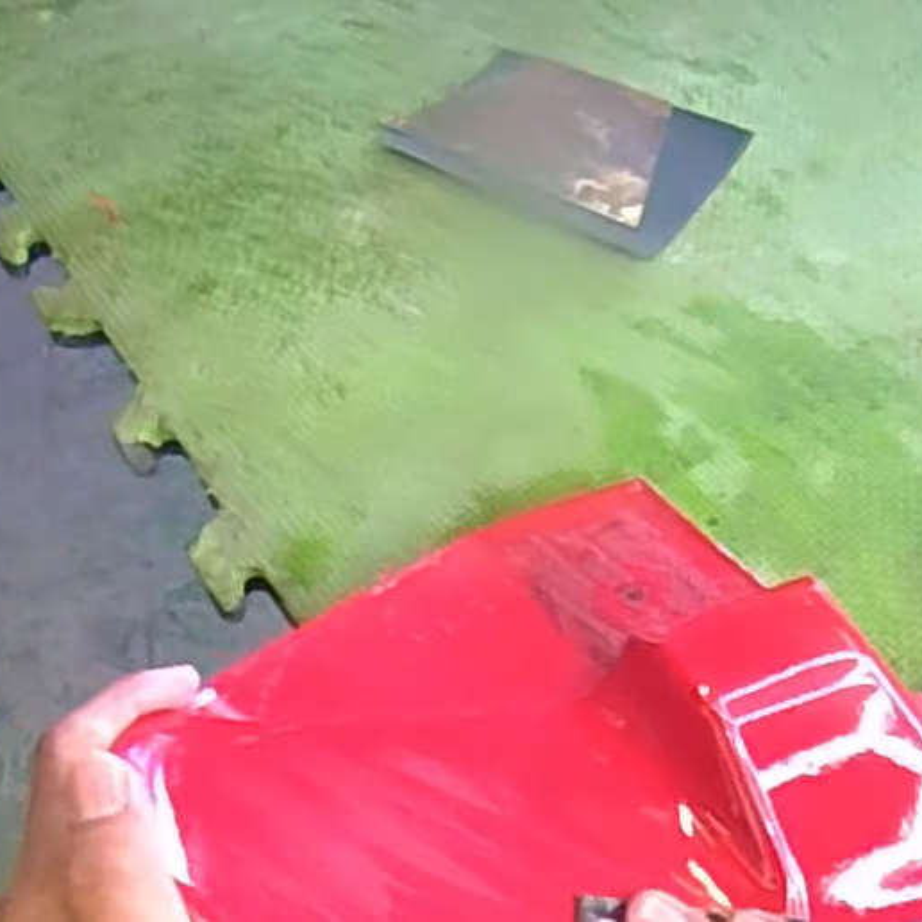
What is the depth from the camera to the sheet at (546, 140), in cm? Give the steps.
Edges: (384, 128), (751, 138)
True size parallel to the image plane ≈ 19.0 cm
Apparent size = √((751 − 384)² + (138 − 128)²) = 367 px
Focal length ≈ 1230 px
Distance from the camera = focal length × true size / apparent size = 1230 × 19.0 / 367 = 63.7 cm
